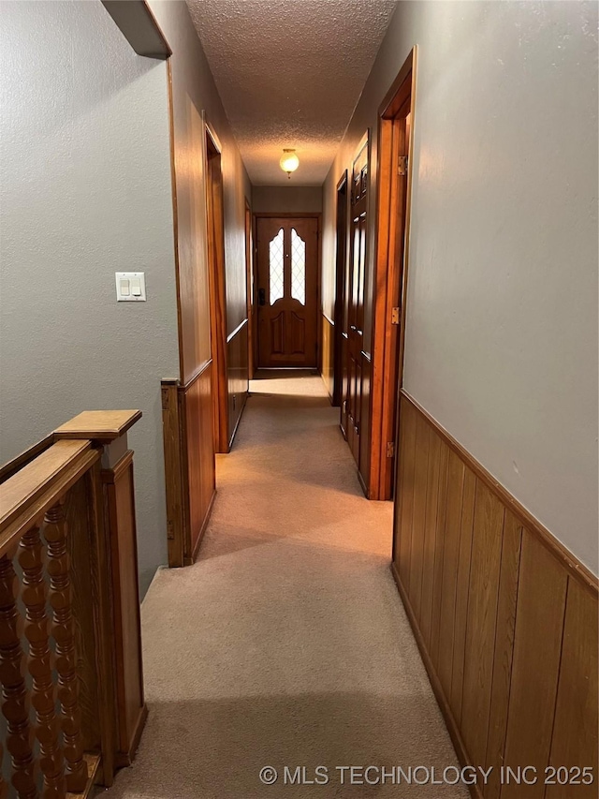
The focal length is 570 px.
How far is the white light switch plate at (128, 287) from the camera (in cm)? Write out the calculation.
Endpoints: (115, 287), (145, 287)
Real size ≈ 12.4 cm
Apparent size = 145 − 115 = 30 px
Distance from the camera = focal length × real size ÷ apparent size = 570 × 12.4 ÷ 30 = 235.6 cm
